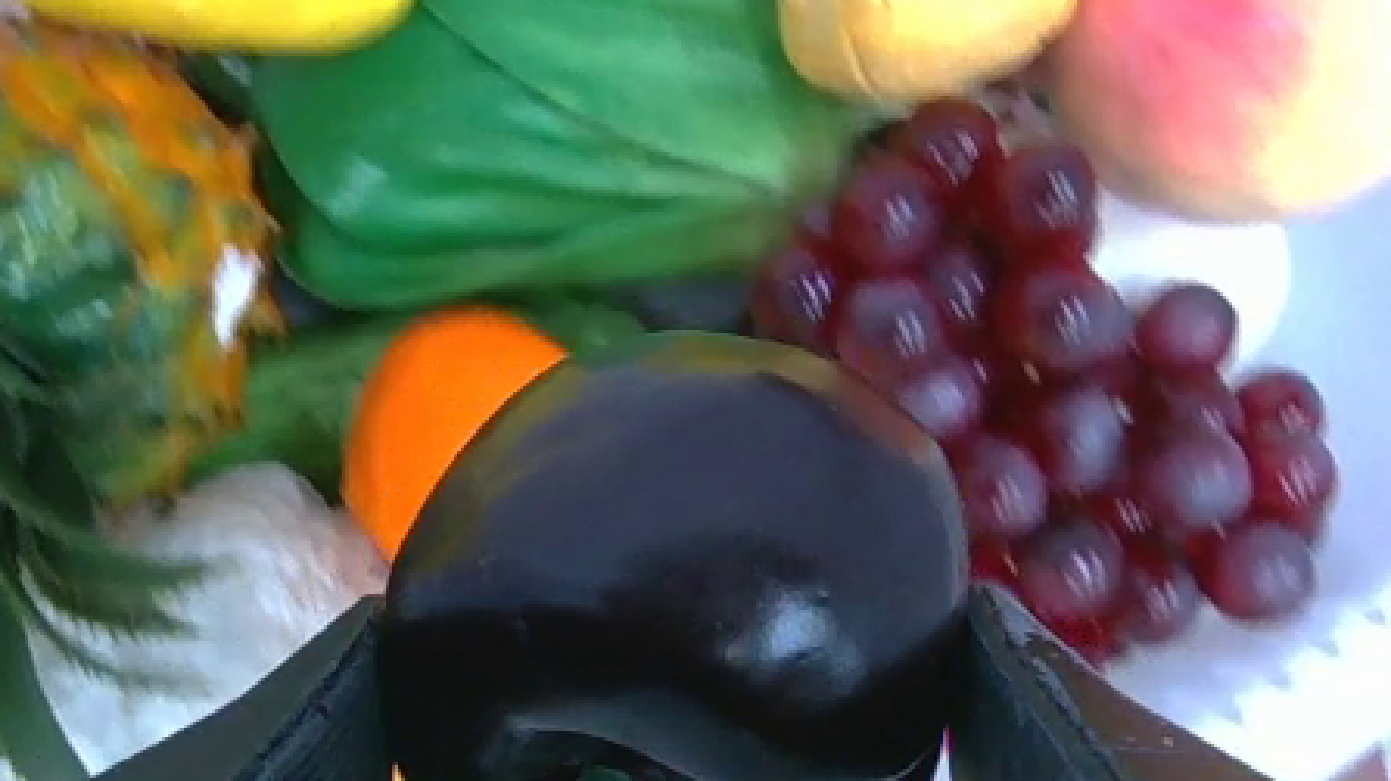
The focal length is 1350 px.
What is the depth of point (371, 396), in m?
0.269
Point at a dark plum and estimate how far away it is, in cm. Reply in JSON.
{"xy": [683, 542], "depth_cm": 11.7}
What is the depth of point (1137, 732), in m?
0.101
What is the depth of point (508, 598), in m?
0.119
